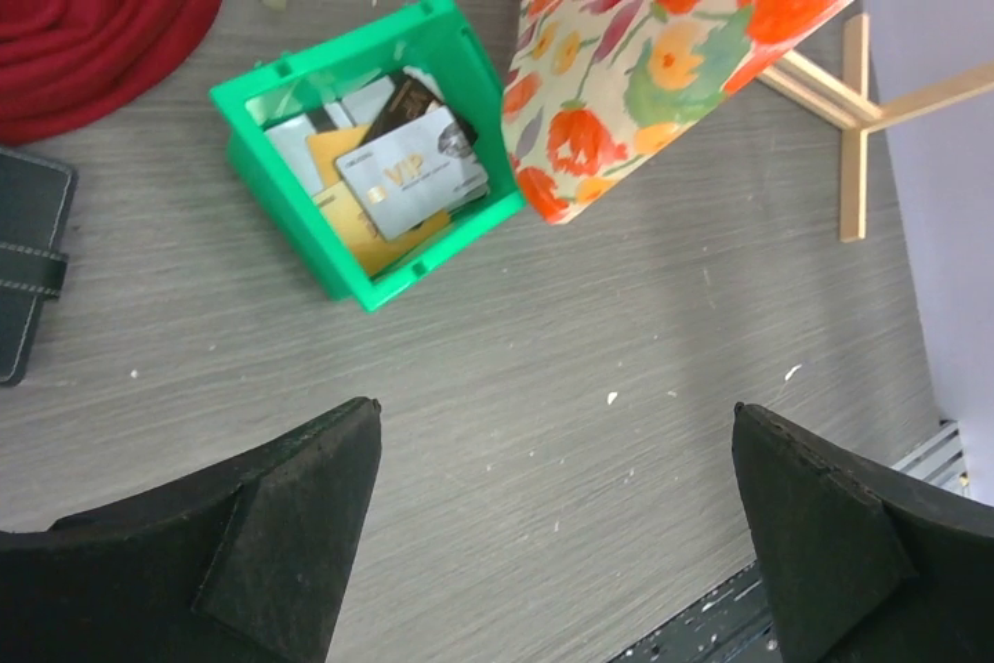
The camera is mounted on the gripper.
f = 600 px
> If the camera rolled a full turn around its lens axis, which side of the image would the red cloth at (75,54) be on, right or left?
Left.
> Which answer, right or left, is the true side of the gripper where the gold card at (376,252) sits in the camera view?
Left.
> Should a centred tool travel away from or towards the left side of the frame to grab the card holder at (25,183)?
Towards.
